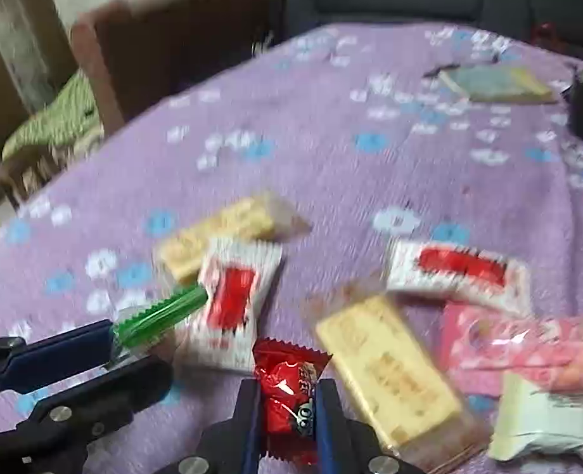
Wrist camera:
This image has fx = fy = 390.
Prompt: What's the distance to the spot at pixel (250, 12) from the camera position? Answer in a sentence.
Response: From the lens, the spot at pixel (250, 12) is about 147.7 centimeters away.

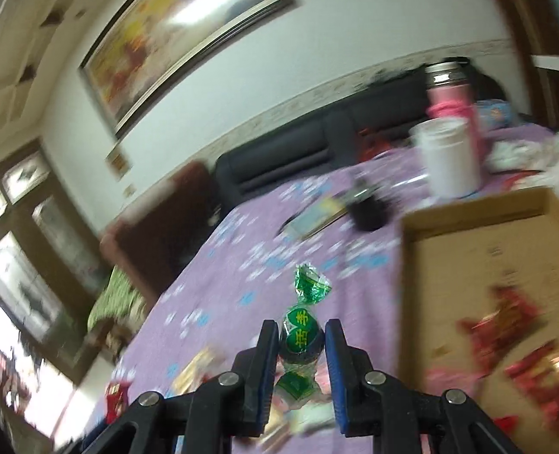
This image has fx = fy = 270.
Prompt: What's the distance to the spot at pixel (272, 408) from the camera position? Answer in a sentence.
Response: From the lens, the spot at pixel (272, 408) is about 19.9 centimeters away.

